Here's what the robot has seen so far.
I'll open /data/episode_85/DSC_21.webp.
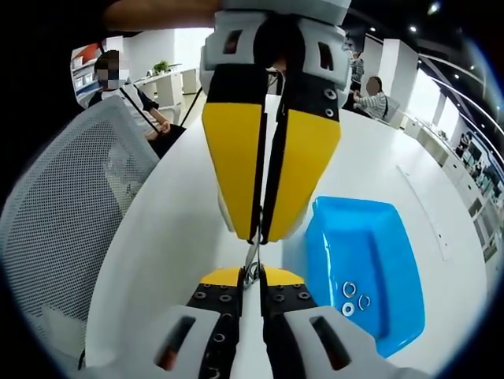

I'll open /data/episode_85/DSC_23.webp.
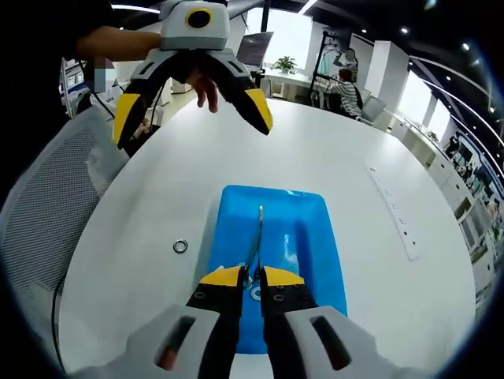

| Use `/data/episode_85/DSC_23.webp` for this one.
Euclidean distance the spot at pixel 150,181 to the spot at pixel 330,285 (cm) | 30.1 |
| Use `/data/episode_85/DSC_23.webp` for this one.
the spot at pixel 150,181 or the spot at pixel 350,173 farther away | spot at pixel 350,173 |
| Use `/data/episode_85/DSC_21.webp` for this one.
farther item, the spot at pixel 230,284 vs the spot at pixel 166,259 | spot at pixel 166,259 |
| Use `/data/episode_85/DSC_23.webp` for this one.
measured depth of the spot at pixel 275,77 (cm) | 174.9 |
